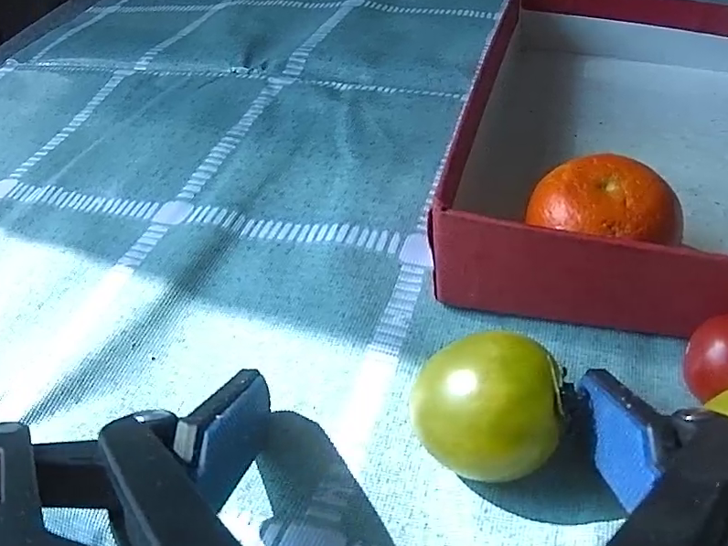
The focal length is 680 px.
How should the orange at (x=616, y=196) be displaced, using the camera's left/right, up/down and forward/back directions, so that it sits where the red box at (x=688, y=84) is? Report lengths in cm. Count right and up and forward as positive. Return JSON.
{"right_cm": 7.1, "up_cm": 5.6, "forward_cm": 11.8}
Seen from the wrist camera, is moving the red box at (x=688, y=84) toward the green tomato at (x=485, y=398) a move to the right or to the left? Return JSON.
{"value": "left"}
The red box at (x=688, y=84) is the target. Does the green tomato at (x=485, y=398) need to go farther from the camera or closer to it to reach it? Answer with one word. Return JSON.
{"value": "farther"}
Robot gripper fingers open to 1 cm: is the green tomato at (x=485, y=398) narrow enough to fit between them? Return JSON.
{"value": false}
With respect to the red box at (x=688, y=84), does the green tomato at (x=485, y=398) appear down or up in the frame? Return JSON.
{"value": "down"}
